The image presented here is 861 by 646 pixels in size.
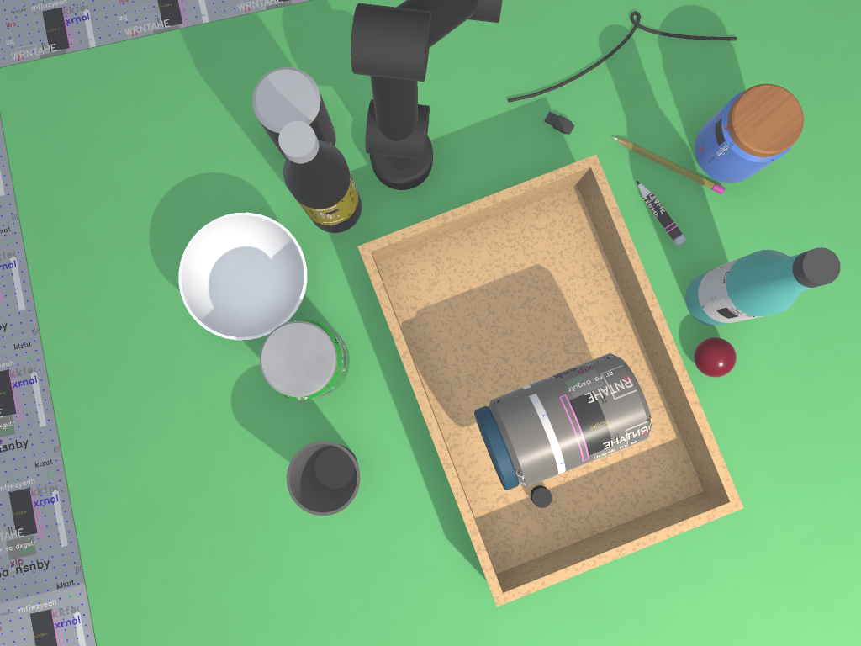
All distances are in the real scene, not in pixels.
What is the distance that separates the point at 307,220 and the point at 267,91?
159mm

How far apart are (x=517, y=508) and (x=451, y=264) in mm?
274

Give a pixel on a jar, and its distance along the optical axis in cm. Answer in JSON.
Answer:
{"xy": [749, 133], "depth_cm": 72.8}

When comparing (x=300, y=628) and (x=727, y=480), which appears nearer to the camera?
(x=727, y=480)

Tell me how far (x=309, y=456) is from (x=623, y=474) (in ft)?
1.10

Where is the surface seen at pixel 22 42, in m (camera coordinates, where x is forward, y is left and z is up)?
(1.581, 0.868, 0.596)

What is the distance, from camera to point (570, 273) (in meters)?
0.82

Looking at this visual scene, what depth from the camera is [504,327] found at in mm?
815

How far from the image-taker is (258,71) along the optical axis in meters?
0.84

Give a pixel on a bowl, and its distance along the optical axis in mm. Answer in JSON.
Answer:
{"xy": [242, 276], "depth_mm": 819}

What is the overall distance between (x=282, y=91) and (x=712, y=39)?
0.49 m

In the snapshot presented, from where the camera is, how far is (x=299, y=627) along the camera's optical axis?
0.79 m

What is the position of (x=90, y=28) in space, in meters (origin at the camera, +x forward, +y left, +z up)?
(1.582, 0.724, 0.627)

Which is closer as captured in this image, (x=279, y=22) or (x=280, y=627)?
(x=280, y=627)

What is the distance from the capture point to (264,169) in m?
0.83

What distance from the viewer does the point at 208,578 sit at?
2.618 ft

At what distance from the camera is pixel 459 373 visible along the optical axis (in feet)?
2.66

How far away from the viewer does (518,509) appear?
79.9 cm

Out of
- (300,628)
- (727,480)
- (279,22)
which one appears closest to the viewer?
(727,480)
